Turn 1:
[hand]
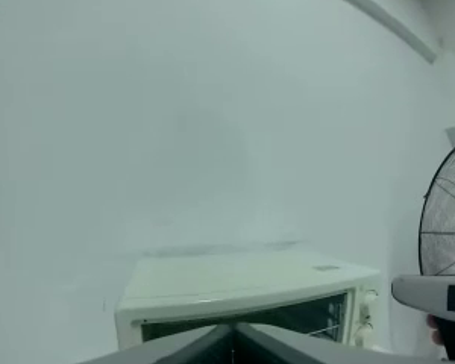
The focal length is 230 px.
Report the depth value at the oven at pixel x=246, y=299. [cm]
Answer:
26.4
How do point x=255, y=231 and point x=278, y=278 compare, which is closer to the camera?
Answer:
point x=278, y=278
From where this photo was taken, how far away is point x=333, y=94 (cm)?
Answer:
72.2
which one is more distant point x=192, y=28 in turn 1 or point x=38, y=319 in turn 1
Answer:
point x=192, y=28 in turn 1
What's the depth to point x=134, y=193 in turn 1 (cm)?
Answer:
47.4
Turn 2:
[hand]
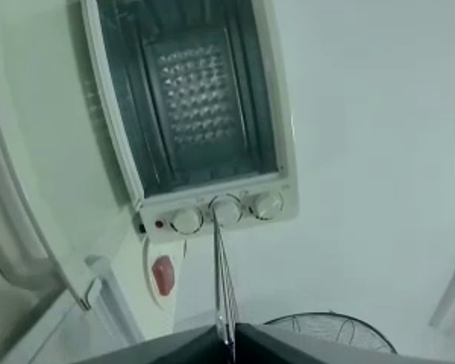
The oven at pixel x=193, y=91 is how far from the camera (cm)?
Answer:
51.0
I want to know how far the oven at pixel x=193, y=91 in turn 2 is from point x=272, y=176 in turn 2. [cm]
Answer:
30.0
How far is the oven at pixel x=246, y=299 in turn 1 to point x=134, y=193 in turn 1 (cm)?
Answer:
33.4
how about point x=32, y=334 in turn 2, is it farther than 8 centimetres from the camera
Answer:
yes
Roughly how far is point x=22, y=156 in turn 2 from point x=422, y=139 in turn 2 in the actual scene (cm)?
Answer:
93.0
